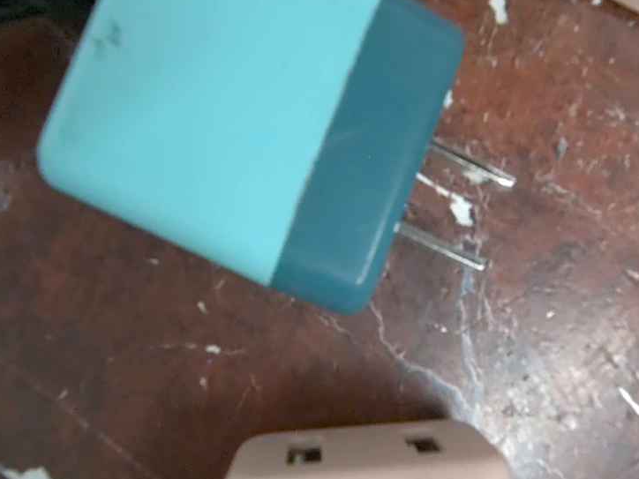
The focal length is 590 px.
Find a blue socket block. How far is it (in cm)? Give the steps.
Location: (258, 80)
Edge pixels: (86, 24), (416, 174)
Apparent size = sqrt((416 - 86)^2 + (174 - 24)^2) = 362 px
Real size ≈ 4.4 cm
Depth = focal length * real size / apparent size = 590 * 4.4 / 362 = 7.2 cm
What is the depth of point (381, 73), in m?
0.077
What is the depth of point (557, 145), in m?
0.110
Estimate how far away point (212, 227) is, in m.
0.074
